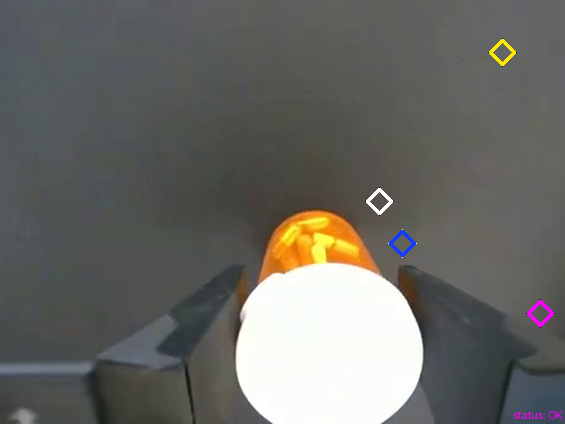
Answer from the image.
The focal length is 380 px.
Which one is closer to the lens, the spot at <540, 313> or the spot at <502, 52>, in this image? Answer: the spot at <502, 52>
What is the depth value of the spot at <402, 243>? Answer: roughly 15.5 cm
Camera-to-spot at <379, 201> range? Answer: roughly 15.1 cm
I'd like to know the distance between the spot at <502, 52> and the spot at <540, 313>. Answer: roughly 11.0 cm
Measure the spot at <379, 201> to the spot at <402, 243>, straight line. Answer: roughly 2.0 cm
